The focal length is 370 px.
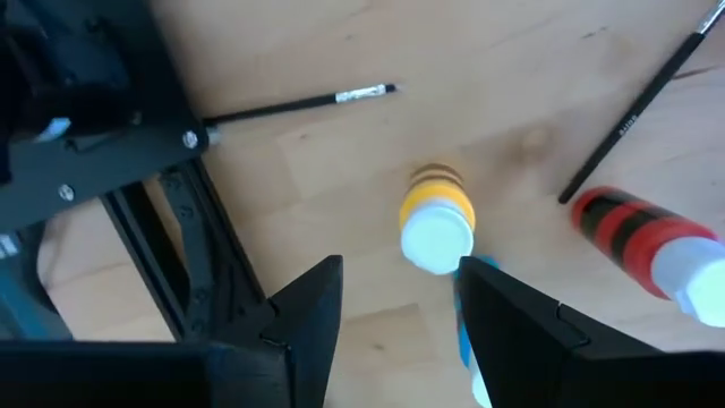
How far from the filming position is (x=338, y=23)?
0.214m

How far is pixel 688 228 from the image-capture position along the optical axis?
0.147m

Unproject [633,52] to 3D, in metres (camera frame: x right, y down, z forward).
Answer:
(0.144, -0.083, 0.194)

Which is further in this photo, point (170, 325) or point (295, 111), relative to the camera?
point (170, 325)

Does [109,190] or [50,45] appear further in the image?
[109,190]

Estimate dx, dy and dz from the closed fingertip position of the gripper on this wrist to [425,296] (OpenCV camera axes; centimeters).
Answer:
(3.1, 4.2, 14.4)

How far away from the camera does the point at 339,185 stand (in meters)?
0.242

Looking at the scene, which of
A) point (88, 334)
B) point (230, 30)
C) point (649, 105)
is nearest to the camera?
point (649, 105)

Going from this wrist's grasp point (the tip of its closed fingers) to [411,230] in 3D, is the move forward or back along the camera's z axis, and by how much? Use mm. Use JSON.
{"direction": "forward", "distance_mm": 30}

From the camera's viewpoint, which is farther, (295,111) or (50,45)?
(295,111)

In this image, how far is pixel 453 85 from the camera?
0.213m

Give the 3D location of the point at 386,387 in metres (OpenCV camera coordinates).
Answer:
(0.016, 0.138, 0.281)

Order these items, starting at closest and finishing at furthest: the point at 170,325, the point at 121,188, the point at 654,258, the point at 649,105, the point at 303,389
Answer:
the point at 303,389, the point at 654,258, the point at 649,105, the point at 121,188, the point at 170,325

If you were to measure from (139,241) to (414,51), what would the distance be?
0.730 feet

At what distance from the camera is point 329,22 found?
0.215 m

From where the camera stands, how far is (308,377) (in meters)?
0.070

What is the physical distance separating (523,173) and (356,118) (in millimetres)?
108

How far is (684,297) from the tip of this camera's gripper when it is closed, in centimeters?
10.7

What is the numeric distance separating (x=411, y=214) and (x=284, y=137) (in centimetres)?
12.8

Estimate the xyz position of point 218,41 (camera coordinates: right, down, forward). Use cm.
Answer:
(-9.2, -10.4, 22.8)

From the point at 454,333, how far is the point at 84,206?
0.962ft

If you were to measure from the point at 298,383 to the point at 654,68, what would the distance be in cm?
23.7

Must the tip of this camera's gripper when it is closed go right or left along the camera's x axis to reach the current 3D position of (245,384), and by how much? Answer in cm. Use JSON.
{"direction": "left", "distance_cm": 2.4}

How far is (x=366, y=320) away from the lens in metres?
0.267

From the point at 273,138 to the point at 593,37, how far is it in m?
0.194

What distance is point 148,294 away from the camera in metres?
0.292

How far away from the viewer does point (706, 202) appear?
0.685 ft
